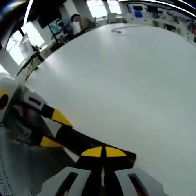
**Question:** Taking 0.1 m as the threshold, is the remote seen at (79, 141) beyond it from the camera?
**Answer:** yes

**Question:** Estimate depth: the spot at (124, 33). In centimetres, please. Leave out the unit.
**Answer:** 42.0

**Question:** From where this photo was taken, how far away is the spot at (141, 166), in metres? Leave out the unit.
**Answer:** 0.091

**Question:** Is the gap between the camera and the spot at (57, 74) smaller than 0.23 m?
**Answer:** no

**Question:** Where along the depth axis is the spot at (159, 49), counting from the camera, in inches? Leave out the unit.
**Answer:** 9.7

